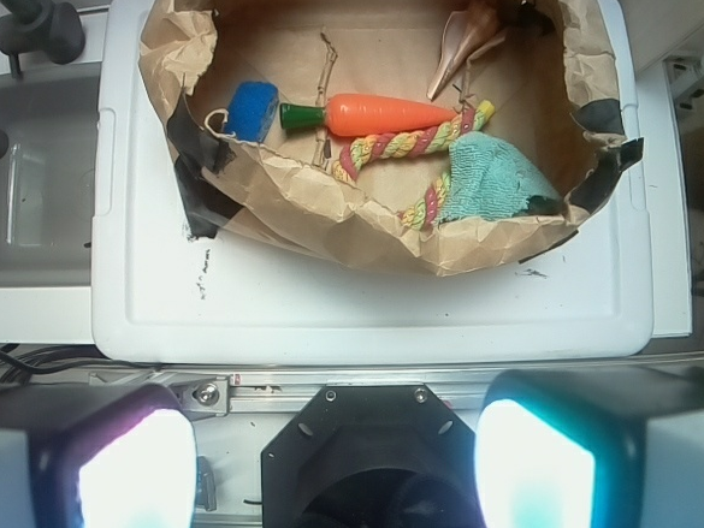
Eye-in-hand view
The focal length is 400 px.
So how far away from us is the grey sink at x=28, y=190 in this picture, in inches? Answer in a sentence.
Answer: Along the camera's viewing axis, the grey sink at x=28, y=190 is 11.7 in out.
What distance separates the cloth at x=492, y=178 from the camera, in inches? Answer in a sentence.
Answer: The image puts the cloth at x=492, y=178 at a depth of 10.5 in.
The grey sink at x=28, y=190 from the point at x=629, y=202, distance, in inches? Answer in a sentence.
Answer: The Euclidean distance from the grey sink at x=28, y=190 to the point at x=629, y=202 measures 18.7 in.
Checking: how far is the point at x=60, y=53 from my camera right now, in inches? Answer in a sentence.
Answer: The distance from the camera to the point at x=60, y=53 comes out to 11.1 in.
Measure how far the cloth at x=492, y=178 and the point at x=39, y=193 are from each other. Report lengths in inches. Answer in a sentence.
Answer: The Euclidean distance from the cloth at x=492, y=178 to the point at x=39, y=193 measures 13.8 in.
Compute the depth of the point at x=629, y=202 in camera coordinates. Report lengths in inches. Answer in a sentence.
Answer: As far as I can tell, the point at x=629, y=202 is 11.7 in from the camera.
